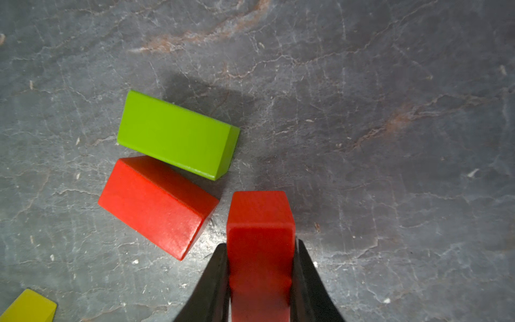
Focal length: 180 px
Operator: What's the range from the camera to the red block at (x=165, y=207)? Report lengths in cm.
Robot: The red block at (x=165, y=207) sits about 10.2 centimetres away.
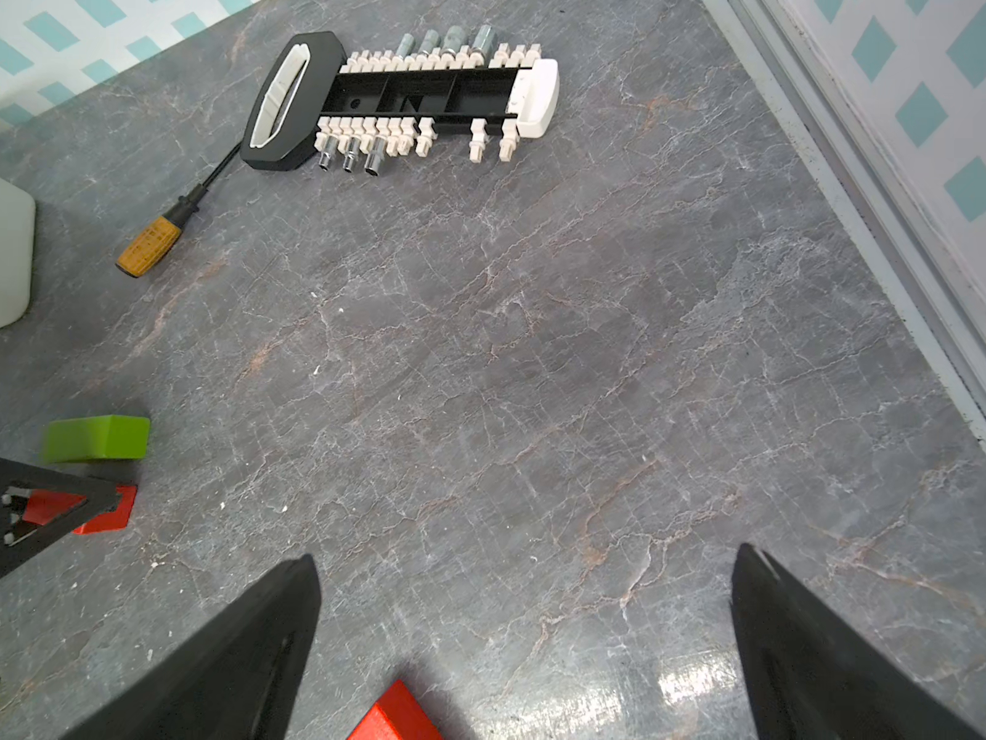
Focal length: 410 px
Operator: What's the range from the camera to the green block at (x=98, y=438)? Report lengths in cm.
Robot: The green block at (x=98, y=438) sits about 30.7 centimetres away.
